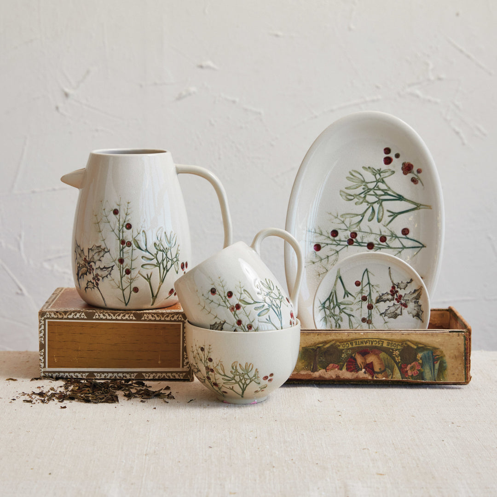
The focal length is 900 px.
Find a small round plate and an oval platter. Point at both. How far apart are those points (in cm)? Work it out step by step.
Small round plate: pixel (372, 294), depth ≈ 101.9 cm
Oval platter: pixel (365, 202), depth ≈ 104.0 cm
Offset across the image ≈ 10.6 cm
Depth offset = 104.0 - 101.9 = 2.1 cm
Total distance = sqrt(offset across the image^2 + depth offset^2) = sqrt(10.6^2 + 2.1^2) = 10.8 cm
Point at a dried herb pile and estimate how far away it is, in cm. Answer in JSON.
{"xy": [98, 391], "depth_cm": 94.0}
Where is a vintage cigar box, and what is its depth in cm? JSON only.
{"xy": [389, 353], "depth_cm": 95.3}
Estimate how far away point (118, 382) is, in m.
0.962
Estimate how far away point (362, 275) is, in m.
1.020
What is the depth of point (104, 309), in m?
0.975
